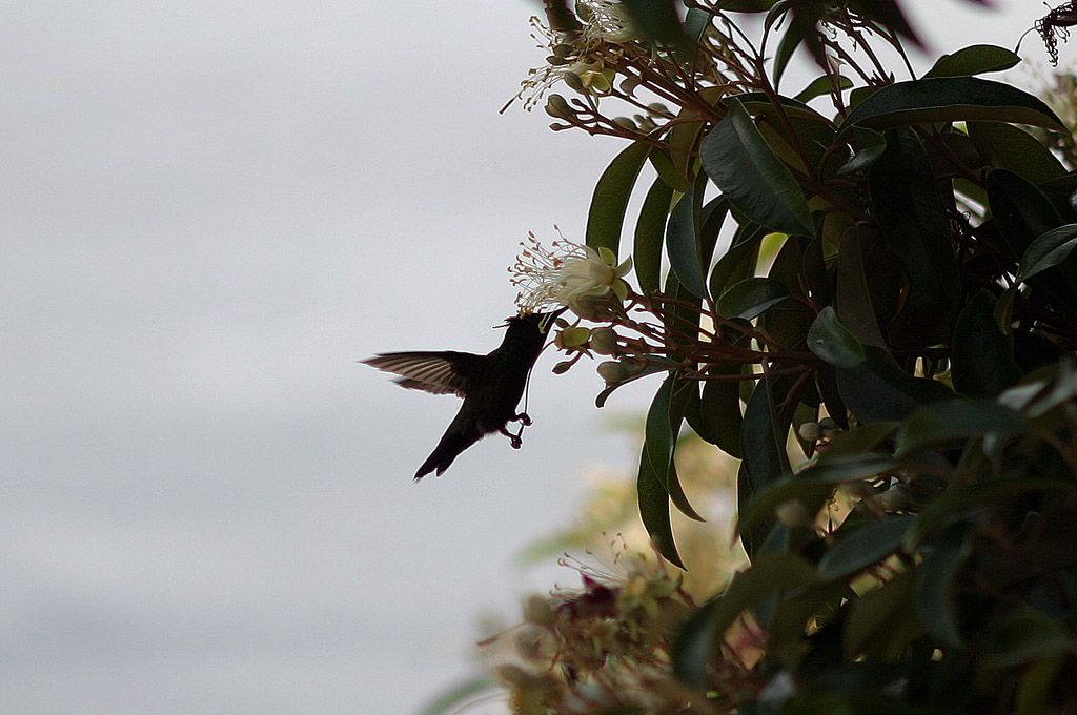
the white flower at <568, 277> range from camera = 60.0 cm.
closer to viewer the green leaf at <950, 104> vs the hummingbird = The green leaf.
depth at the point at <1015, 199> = 57.5 cm.
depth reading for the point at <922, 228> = 56.1 cm.
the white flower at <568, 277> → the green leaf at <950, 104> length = 15.4 cm.
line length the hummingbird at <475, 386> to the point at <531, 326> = 5.1 cm.
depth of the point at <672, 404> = 60.2 cm.
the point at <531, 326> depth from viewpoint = 64.0 cm.
